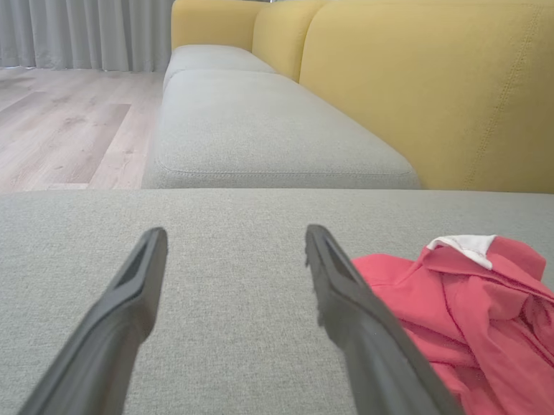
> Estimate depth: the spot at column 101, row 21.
About 315.2 cm from the camera.
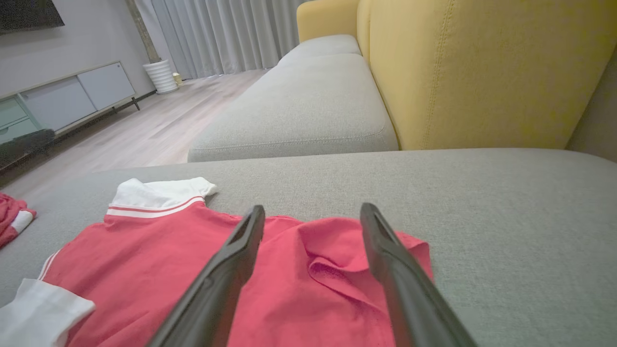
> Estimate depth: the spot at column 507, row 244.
About 21.8 cm from the camera.
